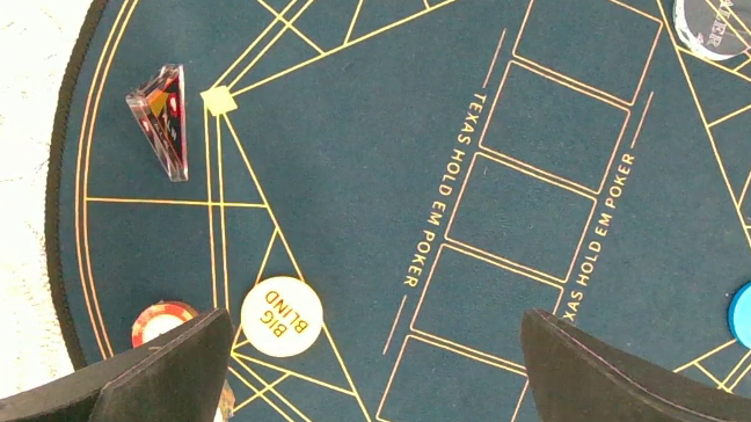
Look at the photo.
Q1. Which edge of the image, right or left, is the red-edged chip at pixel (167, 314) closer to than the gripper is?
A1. left

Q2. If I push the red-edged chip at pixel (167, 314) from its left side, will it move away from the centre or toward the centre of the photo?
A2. toward the centre

